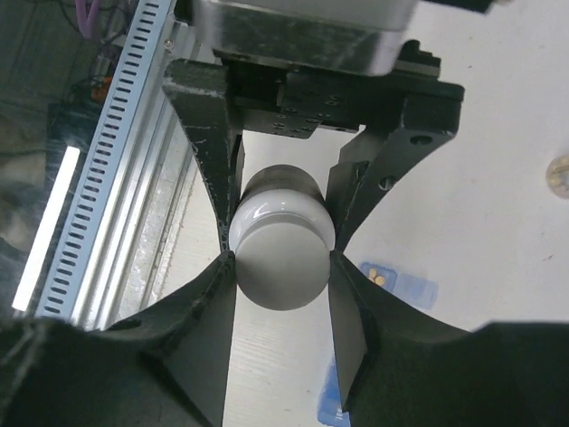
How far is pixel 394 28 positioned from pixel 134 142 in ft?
1.294

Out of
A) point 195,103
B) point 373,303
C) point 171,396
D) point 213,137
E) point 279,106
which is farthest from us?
point 279,106

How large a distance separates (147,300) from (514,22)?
535mm

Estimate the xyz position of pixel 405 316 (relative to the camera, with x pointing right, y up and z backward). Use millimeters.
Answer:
(28, -24, -80)

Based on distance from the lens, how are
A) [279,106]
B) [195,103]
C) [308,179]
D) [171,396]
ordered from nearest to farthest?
[171,396], [195,103], [279,106], [308,179]

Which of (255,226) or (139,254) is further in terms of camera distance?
(139,254)

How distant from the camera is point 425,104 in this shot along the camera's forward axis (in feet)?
0.383

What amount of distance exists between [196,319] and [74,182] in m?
0.395

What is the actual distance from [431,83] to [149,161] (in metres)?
0.352

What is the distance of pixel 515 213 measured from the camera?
39.3 centimetres

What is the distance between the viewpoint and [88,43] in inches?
16.42

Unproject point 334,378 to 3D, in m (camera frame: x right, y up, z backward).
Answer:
(0.052, -0.172, -0.362)

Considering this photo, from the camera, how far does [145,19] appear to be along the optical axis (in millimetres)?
419

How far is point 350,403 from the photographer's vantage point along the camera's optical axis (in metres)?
0.101

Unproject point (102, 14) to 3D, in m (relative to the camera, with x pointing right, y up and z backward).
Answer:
(-0.217, 0.238, -0.419)

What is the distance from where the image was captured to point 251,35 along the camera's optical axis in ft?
0.222

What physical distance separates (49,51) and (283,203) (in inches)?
16.78

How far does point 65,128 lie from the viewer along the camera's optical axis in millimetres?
407

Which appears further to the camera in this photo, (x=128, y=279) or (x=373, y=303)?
(x=128, y=279)

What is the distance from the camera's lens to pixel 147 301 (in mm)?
388

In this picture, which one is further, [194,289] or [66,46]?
[66,46]

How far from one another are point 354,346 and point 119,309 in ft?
1.186

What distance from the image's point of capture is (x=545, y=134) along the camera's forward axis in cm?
40.2
